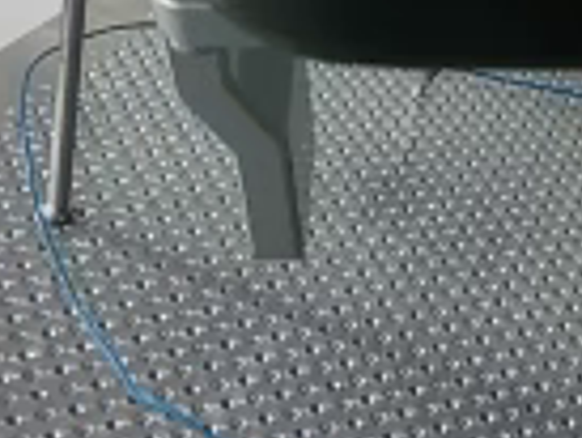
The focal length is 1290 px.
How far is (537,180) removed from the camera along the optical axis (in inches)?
34.25

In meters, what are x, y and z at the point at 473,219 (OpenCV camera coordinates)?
(0.116, 0.000, 0.818)

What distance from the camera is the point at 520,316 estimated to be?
0.74 m

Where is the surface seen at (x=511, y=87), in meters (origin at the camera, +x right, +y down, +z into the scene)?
(0.170, -0.101, 0.979)

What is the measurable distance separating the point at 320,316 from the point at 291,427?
3.45 inches

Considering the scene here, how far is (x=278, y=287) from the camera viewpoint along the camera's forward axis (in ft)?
2.40

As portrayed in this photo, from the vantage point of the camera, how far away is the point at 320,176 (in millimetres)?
834

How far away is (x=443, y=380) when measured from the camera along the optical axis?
688mm

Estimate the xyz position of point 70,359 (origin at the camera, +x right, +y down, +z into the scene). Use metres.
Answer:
(-0.108, 0.069, 0.661)

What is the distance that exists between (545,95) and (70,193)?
0.40m

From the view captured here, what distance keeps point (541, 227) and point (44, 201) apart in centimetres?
30.8

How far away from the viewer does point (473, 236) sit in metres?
0.80

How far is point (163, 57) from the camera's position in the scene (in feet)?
3.04

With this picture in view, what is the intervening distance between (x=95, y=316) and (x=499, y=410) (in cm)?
21.6

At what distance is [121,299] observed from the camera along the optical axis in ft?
2.31

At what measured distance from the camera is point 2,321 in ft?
2.22

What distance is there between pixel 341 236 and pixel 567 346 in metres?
0.15
